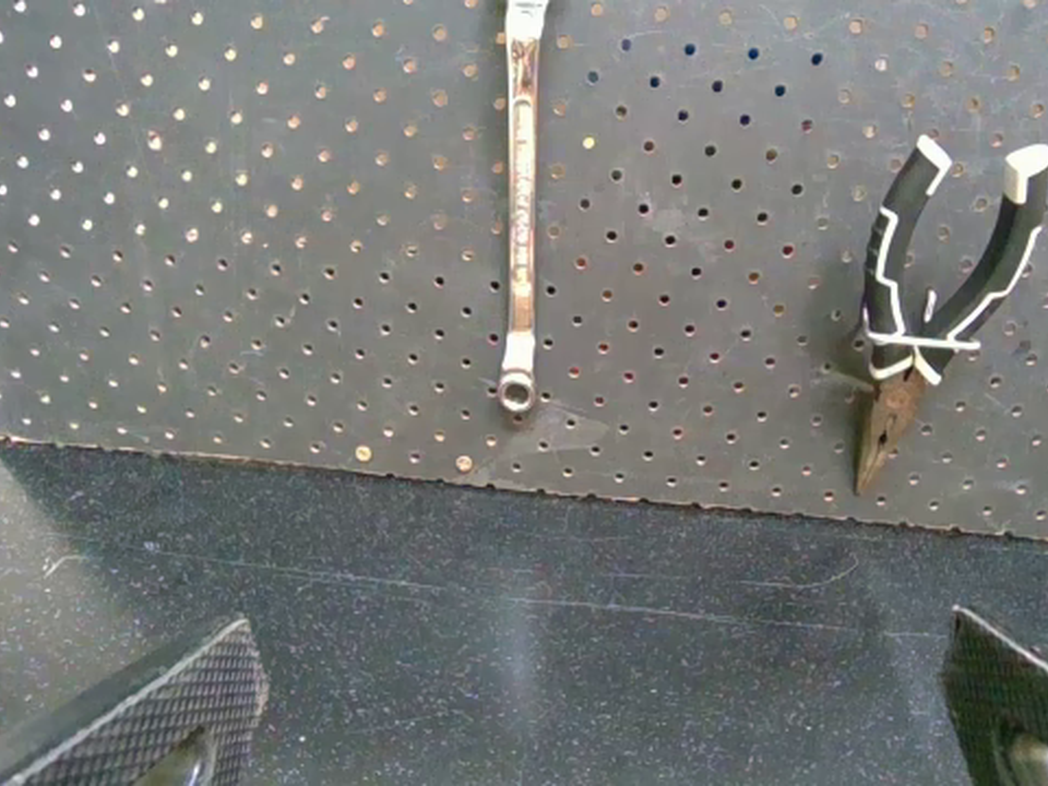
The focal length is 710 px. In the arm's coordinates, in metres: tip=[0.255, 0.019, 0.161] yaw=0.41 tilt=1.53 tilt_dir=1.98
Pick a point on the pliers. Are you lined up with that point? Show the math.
Pliers: at (887, 269)
Spot straight below the gripper: below the picture
Offset right in the picture ≈ 0.104 m
Offset up in the picture ≈ 0.202 m
Picture right, in the arm's axes = (cos(yaw), sin(yaw)) = (cos(0.41), sin(0.41)) = (0.917, 0.399)
Picture up, in the arm's axes = (-sin(yaw), cos(yaw)) = (-0.399, 0.917)
Move = offset right * picture right + offset up * picture up = 0.104 * (0.917, 0.399) + 0.202 * (-0.399, 0.917) = (0.015, 0.227) m
New position = tip + move = (0.255, 0.019) + (0.015, 0.227) = (0.270, 0.246) m
Distance to move = sqrt(0.015^2 + 0.227^2) = 0.227 m
Lined up (within 0.02 m)? 0.227 >= 0.02, so no
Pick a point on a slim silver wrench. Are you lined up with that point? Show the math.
Slim silver wrench: at (520, 208)
Spot straight below the gripper: below the picture
Offset right in the picture ≈ -0.044 m
Offset up in the picture ≈ 0.238 m
Picture right, in the arm's axes = (cos(yaw), sin(yaw)) = (cos(0.41), sin(0.41)) = (0.917, 0.399)
Picture up, in the arm's axes = (-sin(yaw), cos(yaw)) = (-0.399, 0.917)
Move = offset right * picture right + offset up * picture up = -0.044 * (0.917, 0.399) + 0.238 * (-0.399, 0.917) = (-0.135, 0.201) m
New position = tip + move = (0.255, 0.019) + (-0.135, 0.201) = (0.120, 0.220) m
Distance to move = sqrt((-0.135)^2 + 0.201^2) = 0.242 m
Lined up (within 0.02 m)? 0.242 >= 0.02, so no
